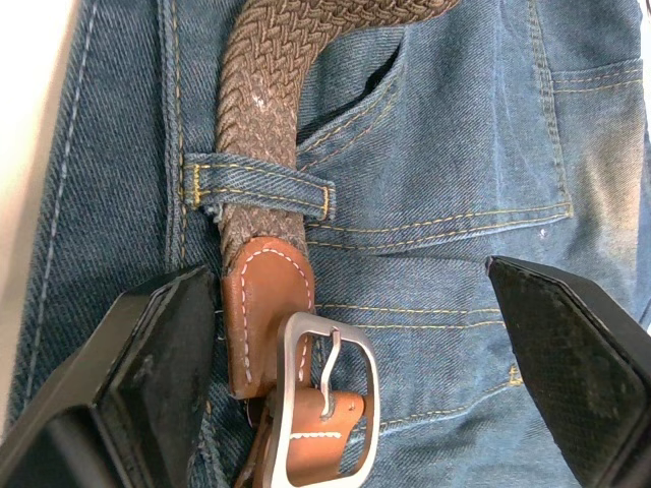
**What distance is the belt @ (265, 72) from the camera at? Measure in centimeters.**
10.6 cm.

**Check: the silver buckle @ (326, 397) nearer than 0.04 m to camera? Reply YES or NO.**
NO.

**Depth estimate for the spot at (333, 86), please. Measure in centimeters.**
12.6 cm.

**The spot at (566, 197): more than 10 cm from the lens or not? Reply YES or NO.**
YES.

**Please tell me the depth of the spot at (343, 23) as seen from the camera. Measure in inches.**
4.5 in.

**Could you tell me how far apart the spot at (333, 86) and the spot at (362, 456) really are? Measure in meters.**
0.107 m.

